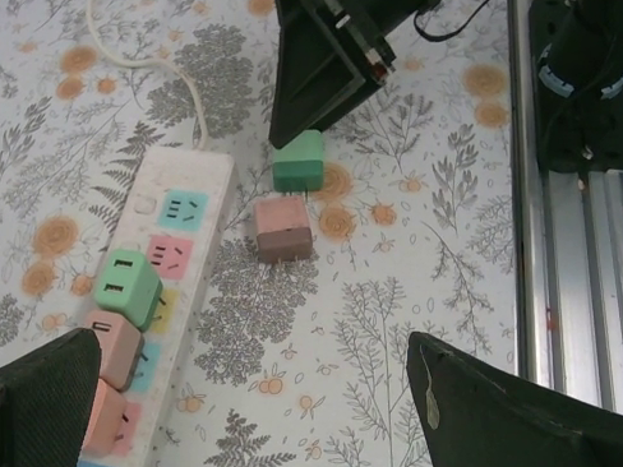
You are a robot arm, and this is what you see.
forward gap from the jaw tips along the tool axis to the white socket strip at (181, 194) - 225 mm
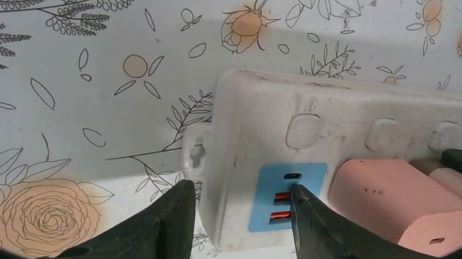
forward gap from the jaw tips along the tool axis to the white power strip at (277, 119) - 9 mm
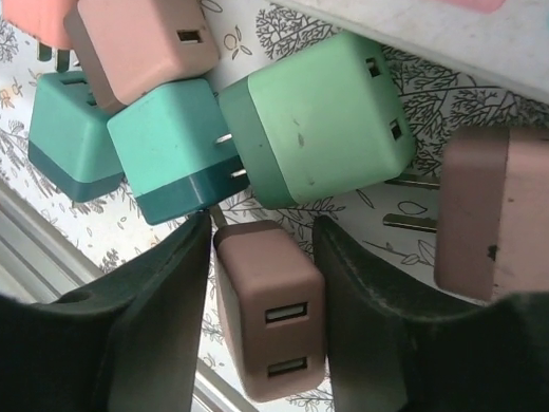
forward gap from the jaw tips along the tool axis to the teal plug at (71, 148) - 37 mm
